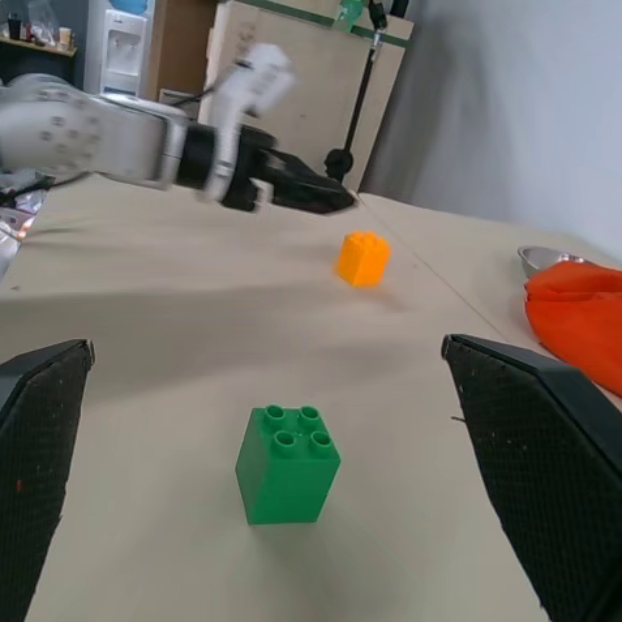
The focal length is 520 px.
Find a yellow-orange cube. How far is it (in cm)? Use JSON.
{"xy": [364, 257], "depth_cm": 46.9}
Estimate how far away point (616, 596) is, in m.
0.060
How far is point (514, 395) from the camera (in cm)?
8.0
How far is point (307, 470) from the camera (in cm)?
21.6
